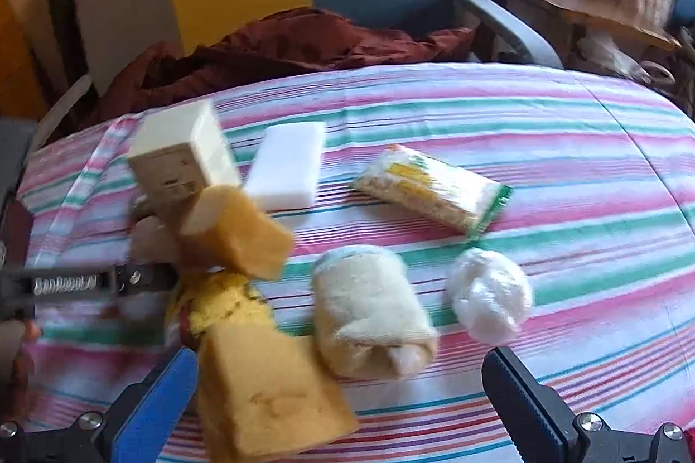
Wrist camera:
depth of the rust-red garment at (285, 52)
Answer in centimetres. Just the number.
46.1
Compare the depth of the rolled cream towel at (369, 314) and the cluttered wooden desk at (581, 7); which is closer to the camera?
rolled cream towel
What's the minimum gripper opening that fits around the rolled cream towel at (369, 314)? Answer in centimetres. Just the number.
5.7
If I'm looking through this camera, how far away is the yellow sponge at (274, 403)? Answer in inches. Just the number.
5.1
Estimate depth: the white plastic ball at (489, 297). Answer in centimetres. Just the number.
16.7
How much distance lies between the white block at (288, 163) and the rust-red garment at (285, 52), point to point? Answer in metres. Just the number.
0.301
